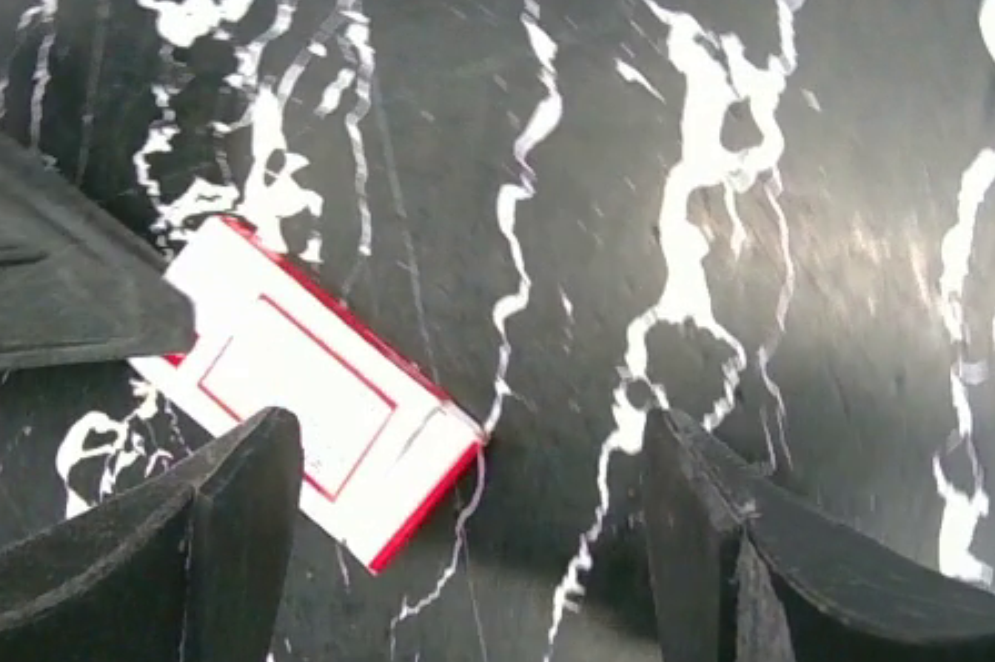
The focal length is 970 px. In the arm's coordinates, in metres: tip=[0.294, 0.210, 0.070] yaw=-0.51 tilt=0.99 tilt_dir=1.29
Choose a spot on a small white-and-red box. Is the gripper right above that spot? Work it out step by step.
Small white-and-red box: pixel (283, 352)
Spot straight below the gripper: (564, 419)
Offset right in the picture ≈ -0.060 m
Offset up in the picture ≈ 0.016 m
Picture right, in the arm's axes = (cos(yaw), sin(yaw)) = (cos(-0.51), sin(-0.51)) = (0.873, -0.488)
Picture up, in the arm's axes = (-sin(yaw), cos(yaw)) = (0.488, 0.873)
Move = offset right * picture right + offset up * picture up = -0.060 * (0.873, -0.488) + 0.016 * (0.488, 0.873) = (-0.045, 0.043) m
Target = tip + move = (0.294, 0.210) + (-0.045, 0.043) = (0.249, 0.253) m
Length of the move = sqrt((-0.045)^2 + 0.043^2) = 0.062 m
Lined up (within 0.02 m)? 0.062 >= 0.02, so no
